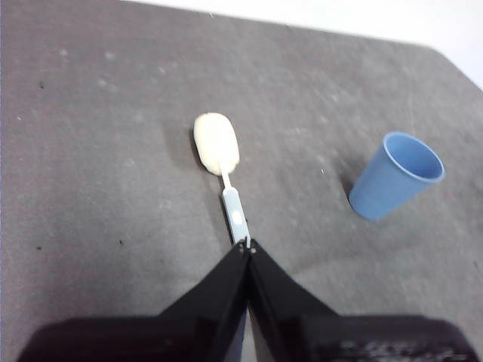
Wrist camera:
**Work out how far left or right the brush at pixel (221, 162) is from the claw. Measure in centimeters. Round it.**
left by 3cm

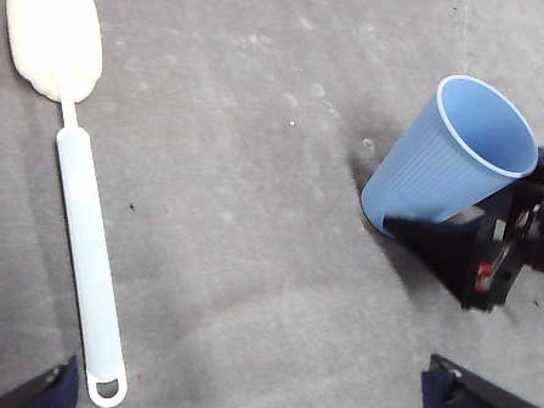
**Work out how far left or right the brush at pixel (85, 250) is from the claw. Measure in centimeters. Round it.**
left by 9cm

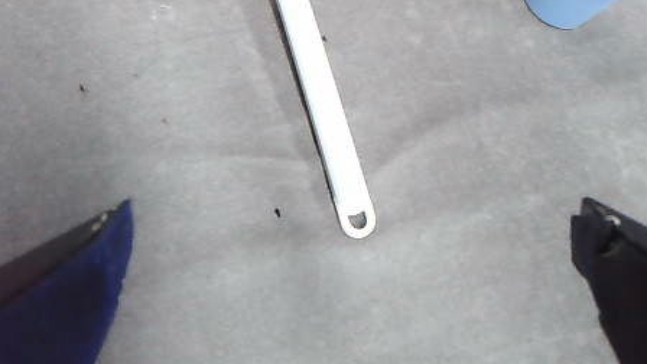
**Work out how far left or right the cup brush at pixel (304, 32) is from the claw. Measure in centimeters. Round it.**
left by 3cm

